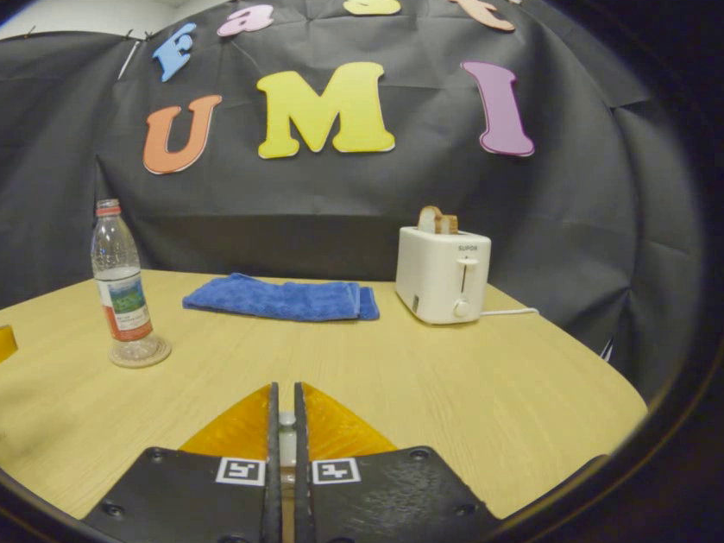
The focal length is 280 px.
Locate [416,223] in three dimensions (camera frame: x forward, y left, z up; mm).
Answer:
(639, -128, 123)

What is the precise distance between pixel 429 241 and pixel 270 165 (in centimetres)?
43.3

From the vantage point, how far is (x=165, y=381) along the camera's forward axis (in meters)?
0.23

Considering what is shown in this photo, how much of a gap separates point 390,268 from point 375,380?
412mm

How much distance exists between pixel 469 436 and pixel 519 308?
0.42 m

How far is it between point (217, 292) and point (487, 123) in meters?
0.71

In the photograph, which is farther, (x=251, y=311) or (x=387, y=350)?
(x=251, y=311)

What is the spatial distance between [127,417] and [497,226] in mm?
759

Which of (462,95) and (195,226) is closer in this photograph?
(462,95)

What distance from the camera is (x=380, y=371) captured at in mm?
321

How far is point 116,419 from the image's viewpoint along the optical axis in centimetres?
14.7

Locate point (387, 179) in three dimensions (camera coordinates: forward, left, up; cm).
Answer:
(61.0, -6.6, 23.1)

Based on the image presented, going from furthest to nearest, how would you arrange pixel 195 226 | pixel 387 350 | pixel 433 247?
pixel 195 226, pixel 433 247, pixel 387 350

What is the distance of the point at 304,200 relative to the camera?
63.6 centimetres

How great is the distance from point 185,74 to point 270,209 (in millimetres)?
611

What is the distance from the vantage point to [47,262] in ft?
1.59

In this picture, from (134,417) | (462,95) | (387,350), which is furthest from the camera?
(462,95)

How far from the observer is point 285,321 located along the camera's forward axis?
447 millimetres

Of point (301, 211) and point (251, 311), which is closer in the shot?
point (251, 311)

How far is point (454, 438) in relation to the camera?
202mm

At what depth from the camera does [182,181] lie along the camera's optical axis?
0.63 metres

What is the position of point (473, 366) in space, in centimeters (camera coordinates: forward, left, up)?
(33.4, -15.3, -13.2)

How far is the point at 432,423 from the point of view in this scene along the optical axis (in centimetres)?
22.6
